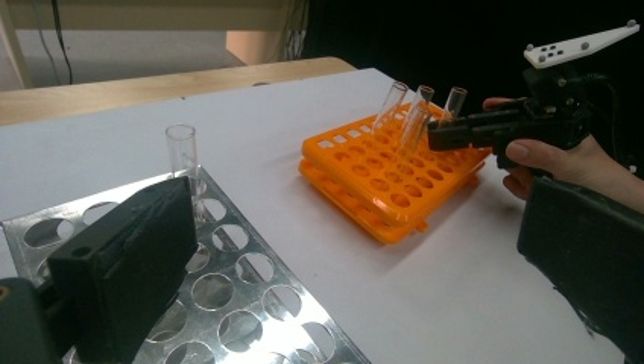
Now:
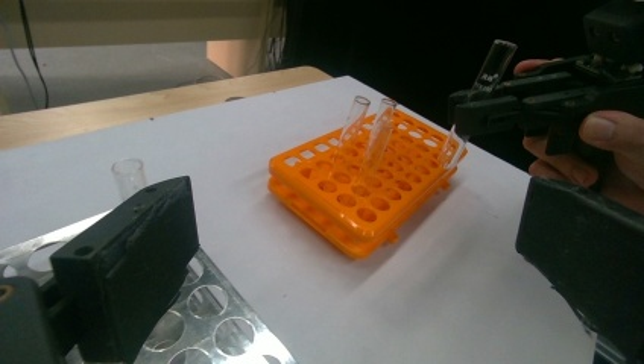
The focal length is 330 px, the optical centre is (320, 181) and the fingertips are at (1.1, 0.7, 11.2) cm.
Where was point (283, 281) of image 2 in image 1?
[314, 261]
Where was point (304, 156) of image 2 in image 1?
[337, 141]
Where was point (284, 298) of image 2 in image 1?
[315, 277]
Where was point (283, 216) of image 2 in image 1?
[313, 198]
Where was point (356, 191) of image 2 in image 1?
[389, 177]
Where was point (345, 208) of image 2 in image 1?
[379, 192]
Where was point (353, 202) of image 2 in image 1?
[386, 187]
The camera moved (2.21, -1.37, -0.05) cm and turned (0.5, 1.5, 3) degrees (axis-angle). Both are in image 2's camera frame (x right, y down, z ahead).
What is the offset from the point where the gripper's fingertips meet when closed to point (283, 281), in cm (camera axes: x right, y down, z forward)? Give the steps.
Match in image 1: (314, 261)
Lens distortion: small
With the camera's turn undone = (314, 261) rotated by (-0.5, -1.5, -3) degrees = (310, 265)
Parallax in x = 310 - 283 = 27 px
Pixels from centre = 310 - 320 = -10 px
Depth = (focal length × move right - pixels from centre × move ahead) / parallax = (330 × 2.21 - (-10) × (-0.05)) / 27 = (729.3 - 0.5) / 27 = 728.8 / 27 = 27.0 cm
Right of the camera = (x - centre x) × depth / focal length = (283 - 320) × 27.0 / 330 = -3.0 cm
Down from the camera = (y - centre y) × depth / focal length = (281 - 181) × 27.0 / 330 = 8.2 cm
Offset = (right, down, depth) - fingertips = (-3.0, 8.2, 27.0) - (1.1, 0.7, 11.2) = (-4.1, 7.5, 15.8) cm
Would closing now pinch that exact spot? no
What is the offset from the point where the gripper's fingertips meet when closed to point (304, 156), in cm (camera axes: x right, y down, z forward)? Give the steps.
Match in image 1: (337, 141)
Lens distortion: small
With the camera's turn undone = (337, 141) rotated by (-0.5, -1.5, -3) degrees = (326, 143)
Parallax in x = 326 - 304 = 22 px
Pixels from centre = 326 - 320 = 6 px
Depth = (focal length × move right - pixels from centre × move ahead) / parallax = (330 × 2.21 - 6 × (-0.05)) / 22 = (729.3 - (-0.3)) / 22 = 729.6 / 22 = 33.2 cm
Right of the camera = (x - centre x) × depth / focal length = (304 - 320) × 33.2 / 330 = -1.6 cm
Down from the camera = (y - centre y) × depth / focal length = (156 - 181) × 33.2 / 330 = -2.5 cm
Offset = (right, down, depth) - fingertips = (-1.6, -2.5, 33.2) - (1.1, 0.7, 11.2) = (-2.7, -3.2, 22.0) cm
Would closing now pinch that exact spot? no
